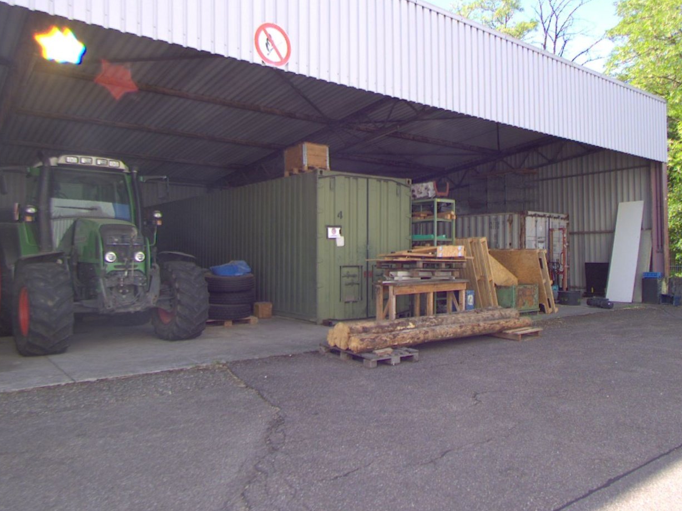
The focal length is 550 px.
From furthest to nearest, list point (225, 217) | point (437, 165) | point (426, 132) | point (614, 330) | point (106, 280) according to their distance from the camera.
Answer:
point (437, 165) > point (426, 132) > point (225, 217) > point (614, 330) > point (106, 280)

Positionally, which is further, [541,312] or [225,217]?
[225,217]

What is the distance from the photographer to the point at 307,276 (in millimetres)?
10628

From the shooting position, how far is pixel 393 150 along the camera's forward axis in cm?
1924

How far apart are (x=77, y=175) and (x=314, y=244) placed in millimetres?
4185

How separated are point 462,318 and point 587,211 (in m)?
10.8

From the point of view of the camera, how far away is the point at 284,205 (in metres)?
11.3

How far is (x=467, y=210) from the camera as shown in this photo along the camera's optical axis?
18.7 m

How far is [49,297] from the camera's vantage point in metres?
7.36

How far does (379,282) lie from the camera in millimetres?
9759

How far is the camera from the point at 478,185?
20665mm

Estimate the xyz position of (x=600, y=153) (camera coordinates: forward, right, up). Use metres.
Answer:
(16.88, 8.15, 3.08)

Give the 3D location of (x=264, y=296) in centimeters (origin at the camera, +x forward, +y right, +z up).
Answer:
(1201, -164, -85)

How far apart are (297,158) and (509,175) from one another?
9846 millimetres

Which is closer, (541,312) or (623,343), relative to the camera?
(623,343)

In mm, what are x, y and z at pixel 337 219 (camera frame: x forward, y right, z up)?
(10643, -59, 667)

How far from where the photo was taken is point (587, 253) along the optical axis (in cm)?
1722

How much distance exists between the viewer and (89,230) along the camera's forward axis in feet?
27.7

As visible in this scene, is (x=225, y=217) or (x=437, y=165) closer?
(x=225, y=217)

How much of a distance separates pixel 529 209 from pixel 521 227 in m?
0.55

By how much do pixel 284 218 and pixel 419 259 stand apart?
3.20m

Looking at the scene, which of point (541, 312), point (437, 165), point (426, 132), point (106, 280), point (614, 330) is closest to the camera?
point (106, 280)

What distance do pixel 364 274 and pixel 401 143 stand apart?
8570 mm
